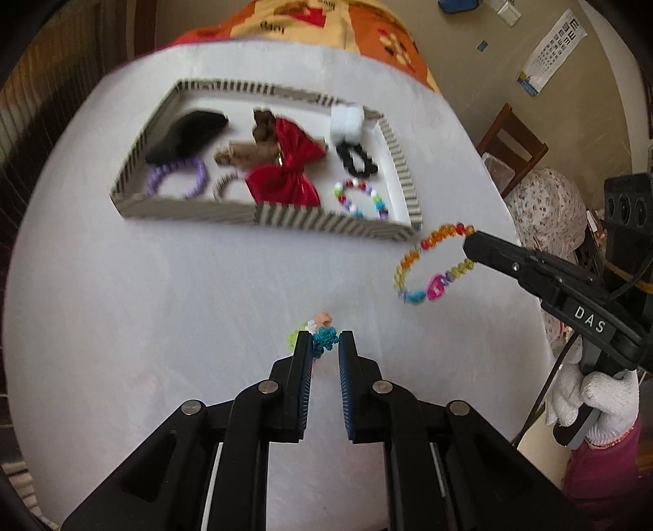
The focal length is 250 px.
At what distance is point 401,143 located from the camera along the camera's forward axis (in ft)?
1.271

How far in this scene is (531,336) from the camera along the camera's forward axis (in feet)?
1.169

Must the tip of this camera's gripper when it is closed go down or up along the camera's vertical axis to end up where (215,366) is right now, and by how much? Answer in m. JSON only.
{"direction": "down", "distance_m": 0.040}

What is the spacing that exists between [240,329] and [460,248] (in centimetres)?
32.0

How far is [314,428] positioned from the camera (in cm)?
18.8

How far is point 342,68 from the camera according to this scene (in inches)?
13.58

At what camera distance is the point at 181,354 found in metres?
0.173

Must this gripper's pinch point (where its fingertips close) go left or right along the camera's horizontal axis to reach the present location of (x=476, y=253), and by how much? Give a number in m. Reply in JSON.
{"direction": "right", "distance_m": 0.099}

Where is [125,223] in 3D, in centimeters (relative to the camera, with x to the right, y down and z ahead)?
(-19.9, -5.0, 18.6)

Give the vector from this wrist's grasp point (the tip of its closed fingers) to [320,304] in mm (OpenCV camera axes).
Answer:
(-5, -7, 101)

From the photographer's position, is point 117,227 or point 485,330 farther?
point 485,330

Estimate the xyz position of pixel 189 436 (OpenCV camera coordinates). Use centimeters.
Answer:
(-3.9, 4.6, 5.3)

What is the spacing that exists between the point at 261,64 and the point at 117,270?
0.374m

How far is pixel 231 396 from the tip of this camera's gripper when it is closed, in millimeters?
110

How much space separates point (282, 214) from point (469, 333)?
27.5 cm

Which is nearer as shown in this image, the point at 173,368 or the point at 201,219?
the point at 173,368

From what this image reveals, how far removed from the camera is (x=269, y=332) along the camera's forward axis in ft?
0.676

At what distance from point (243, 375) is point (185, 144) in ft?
0.762

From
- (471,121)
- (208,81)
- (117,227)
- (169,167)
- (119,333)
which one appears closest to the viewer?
(119,333)

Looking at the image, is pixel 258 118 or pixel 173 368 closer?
pixel 173 368

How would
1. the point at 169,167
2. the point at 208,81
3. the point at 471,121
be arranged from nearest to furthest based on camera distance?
1. the point at 169,167
2. the point at 208,81
3. the point at 471,121

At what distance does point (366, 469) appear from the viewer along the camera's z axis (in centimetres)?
18.6

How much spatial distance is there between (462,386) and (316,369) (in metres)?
0.192

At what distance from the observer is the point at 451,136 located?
0.461m

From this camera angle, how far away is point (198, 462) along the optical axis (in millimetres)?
50

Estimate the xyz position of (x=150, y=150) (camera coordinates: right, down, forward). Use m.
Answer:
(-0.187, -0.131, 0.195)

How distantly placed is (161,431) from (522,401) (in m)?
0.490
